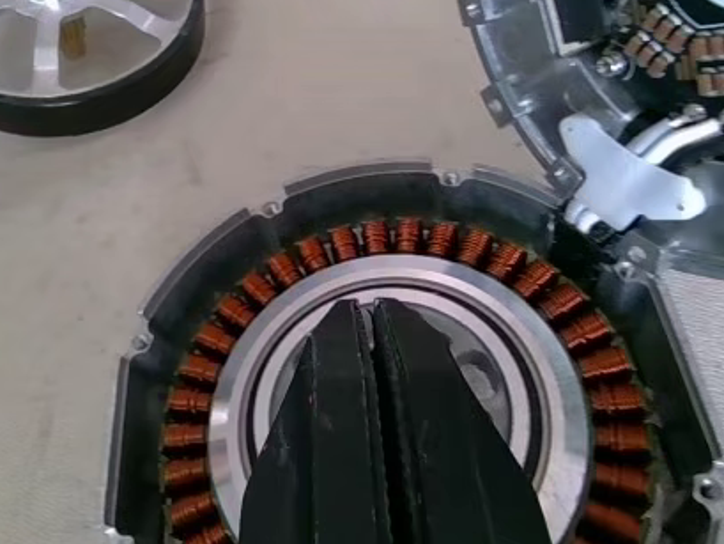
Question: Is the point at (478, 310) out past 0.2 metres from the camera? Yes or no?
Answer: no

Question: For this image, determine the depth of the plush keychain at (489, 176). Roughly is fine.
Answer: I'd need a view that shows the plush keychain, and this one doesn't.

